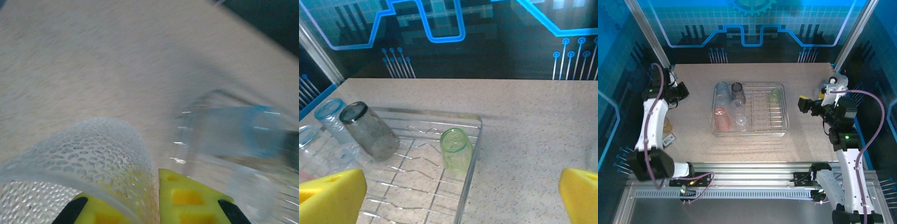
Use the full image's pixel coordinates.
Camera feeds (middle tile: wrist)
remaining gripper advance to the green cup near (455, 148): 0.223 meters
